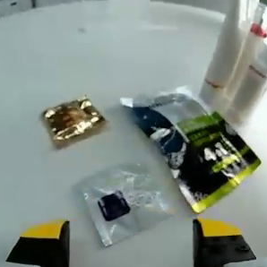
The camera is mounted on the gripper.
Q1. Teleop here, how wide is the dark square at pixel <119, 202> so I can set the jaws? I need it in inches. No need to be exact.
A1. 1

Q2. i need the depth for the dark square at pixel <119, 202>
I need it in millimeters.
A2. 154

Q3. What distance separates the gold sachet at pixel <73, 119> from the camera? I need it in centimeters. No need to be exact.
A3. 21

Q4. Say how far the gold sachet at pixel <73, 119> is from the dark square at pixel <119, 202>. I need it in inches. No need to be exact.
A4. 4

